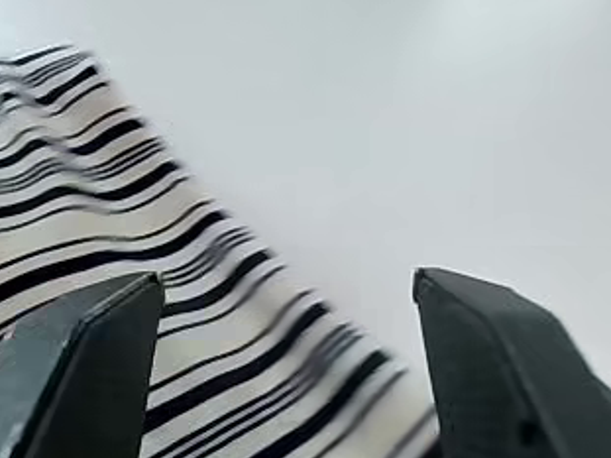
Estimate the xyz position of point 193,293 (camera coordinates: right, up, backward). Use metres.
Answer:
(-0.032, -0.019, -0.169)

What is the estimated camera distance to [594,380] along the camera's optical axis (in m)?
0.064

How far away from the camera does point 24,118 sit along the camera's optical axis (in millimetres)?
196

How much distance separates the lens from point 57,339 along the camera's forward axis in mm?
71

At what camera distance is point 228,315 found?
0.168m

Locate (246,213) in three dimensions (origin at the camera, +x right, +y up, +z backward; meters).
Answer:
(-0.020, 0.005, -0.197)

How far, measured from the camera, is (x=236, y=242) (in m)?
0.186

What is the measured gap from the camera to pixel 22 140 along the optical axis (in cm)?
18.9

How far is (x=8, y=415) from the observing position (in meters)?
0.061

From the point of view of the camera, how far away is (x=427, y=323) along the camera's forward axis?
9.7 centimetres

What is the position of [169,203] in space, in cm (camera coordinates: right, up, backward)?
(-4.3, 0.8, -19.0)

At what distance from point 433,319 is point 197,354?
0.081m

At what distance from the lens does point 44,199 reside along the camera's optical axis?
0.176 metres
